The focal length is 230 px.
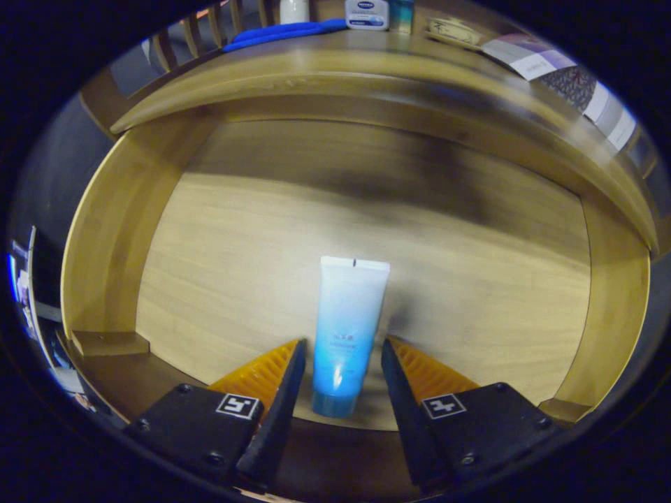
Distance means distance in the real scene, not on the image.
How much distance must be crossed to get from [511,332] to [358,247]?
156mm

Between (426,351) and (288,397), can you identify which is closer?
(288,397)

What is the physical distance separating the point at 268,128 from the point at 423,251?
0.723ft

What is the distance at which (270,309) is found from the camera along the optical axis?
0.510 ft

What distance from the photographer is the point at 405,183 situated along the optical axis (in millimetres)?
178

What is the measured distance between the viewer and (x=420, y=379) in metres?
0.089

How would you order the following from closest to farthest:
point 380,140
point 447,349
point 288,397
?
point 288,397 < point 447,349 < point 380,140

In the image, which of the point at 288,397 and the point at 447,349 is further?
the point at 447,349

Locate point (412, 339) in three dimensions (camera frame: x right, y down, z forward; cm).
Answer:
(5.5, 7.3, 14.4)

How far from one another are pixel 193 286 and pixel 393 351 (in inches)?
6.52

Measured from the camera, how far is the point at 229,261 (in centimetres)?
16.7

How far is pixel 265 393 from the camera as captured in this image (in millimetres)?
80

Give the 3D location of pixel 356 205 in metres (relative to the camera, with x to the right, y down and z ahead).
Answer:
(0.016, -0.042, 0.175)

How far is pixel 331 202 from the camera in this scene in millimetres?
177

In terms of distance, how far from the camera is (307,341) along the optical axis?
0.490 feet

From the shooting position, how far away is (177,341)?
148 millimetres

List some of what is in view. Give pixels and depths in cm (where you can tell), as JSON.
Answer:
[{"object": "blocky black mount", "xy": [190, 429]}, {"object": "open drawer", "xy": [110, 231]}, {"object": "white-and-blue tube", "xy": [347, 328]}, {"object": "square white tag", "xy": [239, 405], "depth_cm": 6.2}]

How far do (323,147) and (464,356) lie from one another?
0.803 ft
